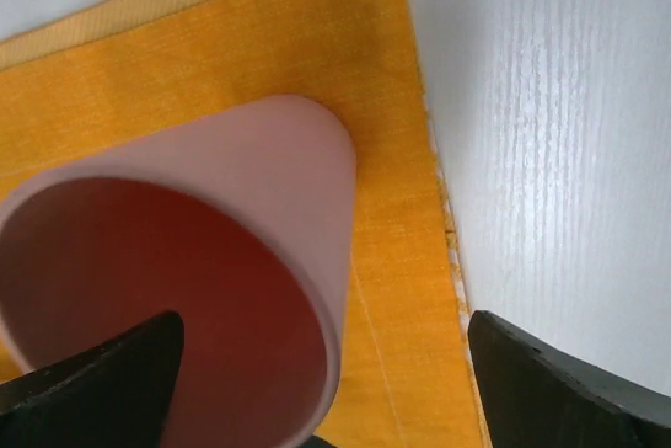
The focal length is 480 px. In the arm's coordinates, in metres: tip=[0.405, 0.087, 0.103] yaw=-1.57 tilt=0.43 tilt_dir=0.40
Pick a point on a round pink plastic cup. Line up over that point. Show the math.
Round pink plastic cup: at (253, 276)
Where the gripper would land: (324, 318)
Gap right in the picture: about -0.035 m
Gap up in the picture: about -0.010 m, ignoring height (the point only appears above the landing spot because of the viewpoint)
Picture right, in the arm's axes = (cos(yaw), sin(yaw)) = (cos(-1.57), sin(-1.57)) = (0.001, -1.000)
Picture up, in the arm's axes = (-sin(yaw), cos(yaw)) = (1.000, 0.001)
Move = gap right * picture right + gap up * picture up = -0.035 * (0.001, -1.000) + (-0.010) * (1.000, 0.001) = (-0.010, 0.035) m
New position = tip + move = (0.405, 0.087) + (-0.010, 0.035) = (0.395, 0.122) m
Length of the move = sqrt((-0.010)^2 + 0.035^2) = 0.036 m
Lined up to begin with (within 0.02 m)? 0.036 >= 0.02, so no
